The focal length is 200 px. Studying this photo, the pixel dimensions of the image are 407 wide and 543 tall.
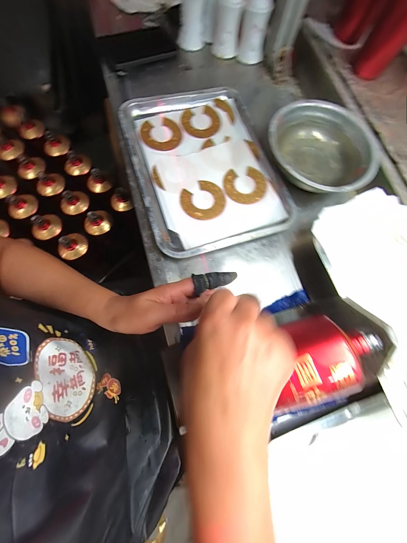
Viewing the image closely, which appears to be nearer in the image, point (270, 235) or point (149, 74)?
point (270, 235)

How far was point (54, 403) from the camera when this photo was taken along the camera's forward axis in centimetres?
19.4

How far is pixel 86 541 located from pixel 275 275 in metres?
0.375

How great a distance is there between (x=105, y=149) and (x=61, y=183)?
88.7 cm

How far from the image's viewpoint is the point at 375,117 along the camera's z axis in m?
0.439

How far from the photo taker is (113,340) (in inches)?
12.09

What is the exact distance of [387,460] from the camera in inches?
15.36

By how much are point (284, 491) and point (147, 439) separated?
14.01 inches

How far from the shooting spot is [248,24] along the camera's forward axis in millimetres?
439

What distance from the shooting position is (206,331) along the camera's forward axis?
0.146m

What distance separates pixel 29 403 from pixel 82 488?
86 millimetres

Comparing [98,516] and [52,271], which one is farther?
[52,271]

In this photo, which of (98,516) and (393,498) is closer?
(98,516)

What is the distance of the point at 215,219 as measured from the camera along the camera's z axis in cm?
36.4

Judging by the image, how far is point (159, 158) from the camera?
387 millimetres

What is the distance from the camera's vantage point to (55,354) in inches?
8.48

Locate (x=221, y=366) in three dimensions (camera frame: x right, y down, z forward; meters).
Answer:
(0.012, 0.065, 0.138)

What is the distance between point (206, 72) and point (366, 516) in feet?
3.238

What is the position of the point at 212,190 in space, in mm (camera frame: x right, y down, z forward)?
(18, -155, 383)

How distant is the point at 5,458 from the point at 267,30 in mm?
787

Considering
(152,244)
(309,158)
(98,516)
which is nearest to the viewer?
(98,516)

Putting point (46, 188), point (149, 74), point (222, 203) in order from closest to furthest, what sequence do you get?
point (222, 203), point (149, 74), point (46, 188)

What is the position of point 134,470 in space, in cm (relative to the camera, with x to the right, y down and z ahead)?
(-9.6, 27.7, 27.9)
